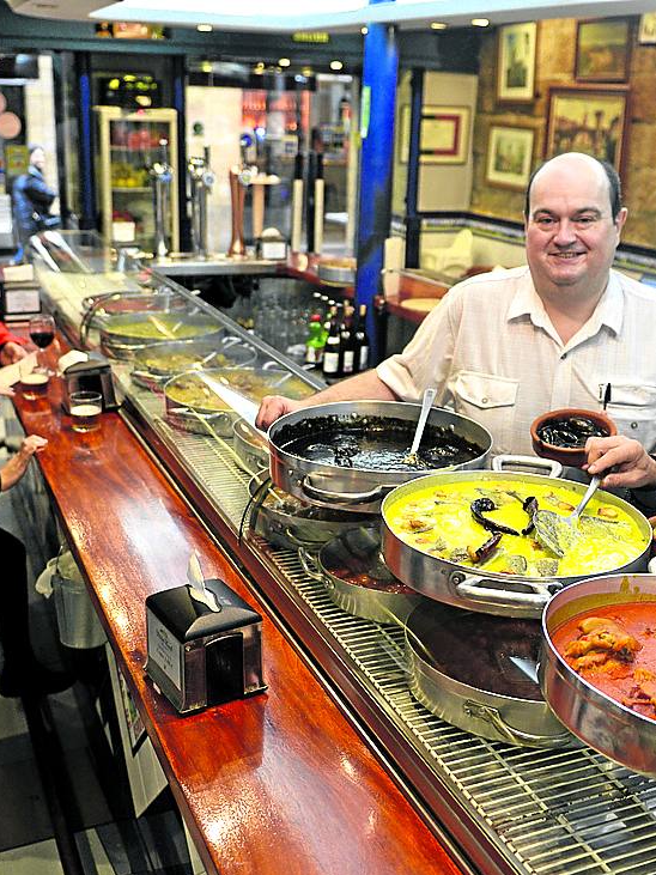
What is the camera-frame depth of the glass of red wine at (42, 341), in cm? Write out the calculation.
Opposite edges: (44, 313), (44, 367)
True span parallel to the image plane ≈ 26.7 cm
Span in pixels = 367 − 313 = 54 px
Focal length ≈ 1000 px
Depth = focal length × true span / span in pixels = 1000 × 26.7 / 54 = 494.4 cm
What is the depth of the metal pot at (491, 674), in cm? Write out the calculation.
Opposite edges: (413, 608), (578, 744)
True span parallel to the image plane ≈ 35.9 cm
Span in pixels = √((578 − 413)² + (744 − 608)²) = 214 px
Depth = focal length × true span / span in pixels = 1000 × 35.9 / 214 = 167.8 cm
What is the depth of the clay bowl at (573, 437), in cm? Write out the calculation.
Opposite edges: (530, 434), (616, 434)
True span parallel to the image plane ≈ 19.5 cm
Span in pixels = 616 − 530 = 86 px
Depth = focal length × true span / span in pixels = 1000 × 19.5 / 86 = 226.7 cm
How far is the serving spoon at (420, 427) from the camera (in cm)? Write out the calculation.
Opposite edges: (432, 387), (410, 465)
True span parallel to the image plane ≈ 18.4 cm
Span in pixels = √((432 − 410)² + (465 − 387)²) = 81 px
Depth = focal length × true span / span in pixels = 1000 × 18.4 / 81 = 227.2 cm
